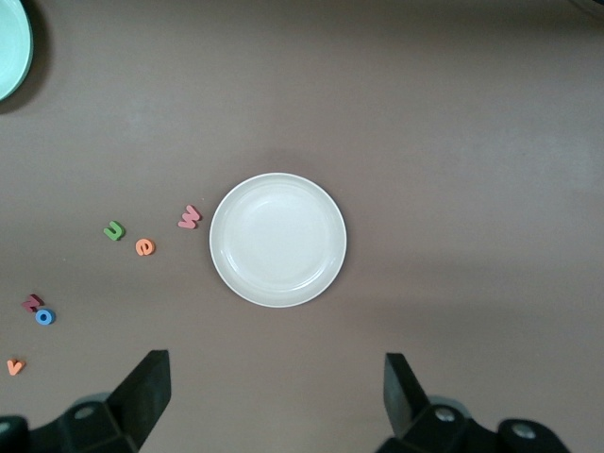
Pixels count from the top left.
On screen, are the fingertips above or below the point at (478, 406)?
Above

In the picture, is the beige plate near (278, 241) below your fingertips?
Nope

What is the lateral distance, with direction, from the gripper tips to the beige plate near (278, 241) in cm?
left by 2.4

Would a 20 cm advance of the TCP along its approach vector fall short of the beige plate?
Yep

